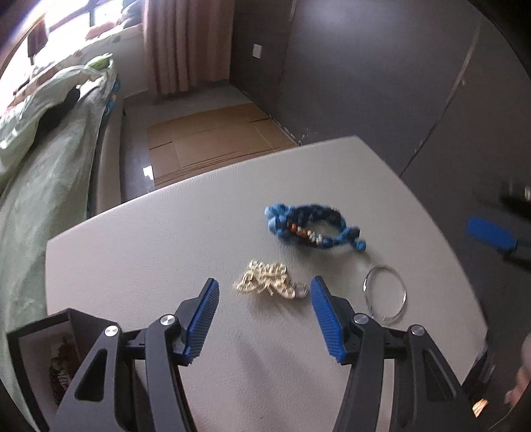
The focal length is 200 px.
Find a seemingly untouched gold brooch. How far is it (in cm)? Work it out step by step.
Position in the image: (265, 282)
Edge pixels: (270, 295), (275, 263)
Span in pixels = √((275 − 270)² + (295 − 263)²) = 32 px
Actual span ≈ 2.5 cm
Depth = focal length × actual span / span in pixels = 200 × 2.5 / 32 = 15.6 cm
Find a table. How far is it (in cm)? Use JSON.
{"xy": [139, 252], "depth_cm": 14.6}
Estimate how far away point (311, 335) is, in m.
0.132
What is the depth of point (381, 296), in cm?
15.1
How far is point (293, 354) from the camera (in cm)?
12.3
